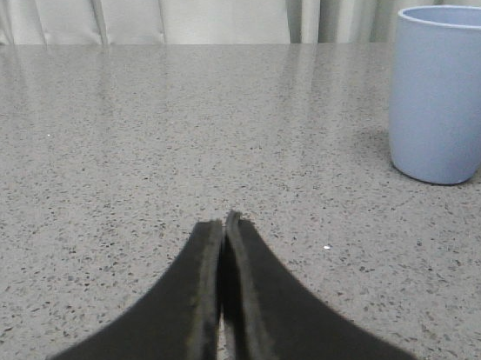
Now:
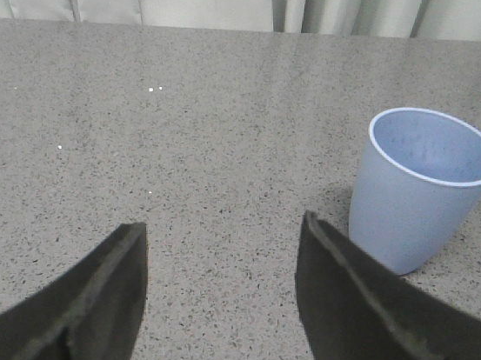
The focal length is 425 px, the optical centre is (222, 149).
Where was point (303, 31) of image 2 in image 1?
[320, 41]
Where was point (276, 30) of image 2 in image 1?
[293, 41]
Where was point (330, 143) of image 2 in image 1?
[360, 103]
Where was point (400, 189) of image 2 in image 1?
[440, 49]
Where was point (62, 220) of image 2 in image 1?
[86, 158]
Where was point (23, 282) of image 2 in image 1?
[45, 198]
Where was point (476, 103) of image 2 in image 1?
out of view
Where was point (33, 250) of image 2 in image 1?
[56, 177]
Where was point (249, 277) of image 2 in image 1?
[285, 191]
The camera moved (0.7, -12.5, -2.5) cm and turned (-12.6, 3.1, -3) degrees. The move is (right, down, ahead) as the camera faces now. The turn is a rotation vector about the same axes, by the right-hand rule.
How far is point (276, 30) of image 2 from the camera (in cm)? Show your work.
In image 1: (293, 41)
Lens distortion: small
Corrected for the turn = (293, 41) rotated by (12.6, -3.1, 3) degrees = (283, -61)
Parallax in y = -61 - 30 = -91 px
Pixels from centre = -61 - 149 = -210 px
Depth = (focal length * move down - pixels from centre * move ahead) / parallax = (425 * (-12.5) - (-210) * (-2.5)) / (-91) = (-5312.5 - 525) / (-91) = -5837.5 / (-91) = 64.1 cm
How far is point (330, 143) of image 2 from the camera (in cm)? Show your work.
In image 1: (360, 103)
Lens distortion: small
Corrected for the turn = (360, 103) rotated by (12.6, -3.1, 3) degrees = (346, 13)
Parallax in y = 13 - 143 = -130 px
Pixels from centre = 13 - 149 = -136 px
Depth = (focal length * move down - pixels from centre * move ahead) / parallax = (425 * (-12.5) - (-136) * (-2.5)) / (-130) = (-5312.5 - 340) / (-130) = -5652.5 / (-130) = 43.5 cm
